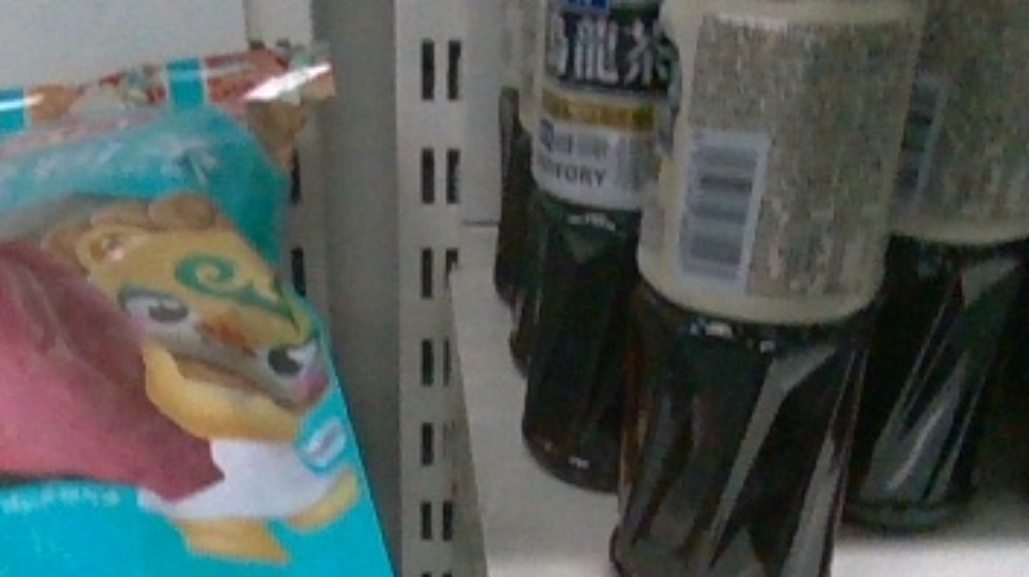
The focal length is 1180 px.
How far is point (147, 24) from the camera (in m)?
0.508
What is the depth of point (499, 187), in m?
0.556
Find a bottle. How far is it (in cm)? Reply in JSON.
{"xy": [797, 21], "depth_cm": 25.0}
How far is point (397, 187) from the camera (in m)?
0.566
